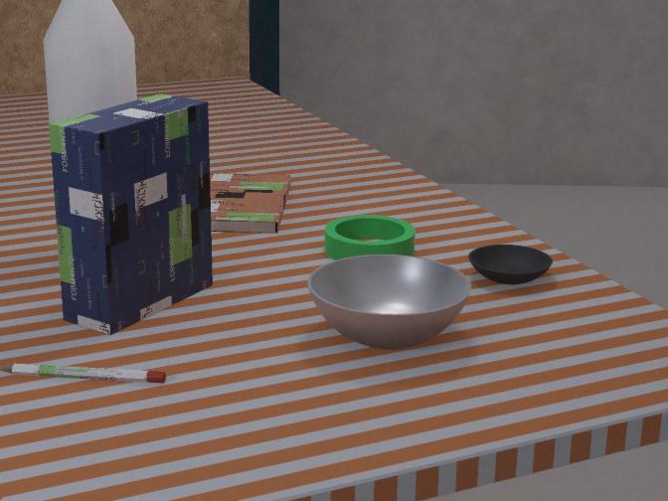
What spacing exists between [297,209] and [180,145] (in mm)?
337

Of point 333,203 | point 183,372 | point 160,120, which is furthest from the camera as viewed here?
point 333,203

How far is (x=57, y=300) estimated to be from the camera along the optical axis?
1137 millimetres

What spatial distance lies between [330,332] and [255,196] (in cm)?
37.4

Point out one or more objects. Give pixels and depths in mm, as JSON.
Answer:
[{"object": "book", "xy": [248, 202], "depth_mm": 1388}, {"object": "pencil", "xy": [84, 373], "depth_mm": 976}, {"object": "bowl", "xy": [510, 262], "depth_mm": 1232}]

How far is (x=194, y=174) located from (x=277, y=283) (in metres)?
0.146

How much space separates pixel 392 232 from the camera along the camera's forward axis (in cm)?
130.2

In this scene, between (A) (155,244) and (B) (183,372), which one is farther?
(A) (155,244)

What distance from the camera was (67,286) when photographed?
107.5cm

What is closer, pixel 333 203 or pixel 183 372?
pixel 183 372

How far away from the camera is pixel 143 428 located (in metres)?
0.902

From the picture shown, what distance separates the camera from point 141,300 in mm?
1089

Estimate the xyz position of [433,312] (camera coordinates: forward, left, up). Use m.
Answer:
(0.996, -0.084, -0.052)

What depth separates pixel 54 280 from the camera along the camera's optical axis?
1185 mm

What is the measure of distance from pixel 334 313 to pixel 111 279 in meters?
0.203

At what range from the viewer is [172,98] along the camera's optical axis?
1.122 metres

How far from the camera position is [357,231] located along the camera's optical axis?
1.310 metres

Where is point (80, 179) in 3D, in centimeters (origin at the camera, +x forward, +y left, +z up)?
(102.6, 22.1, 6.2)
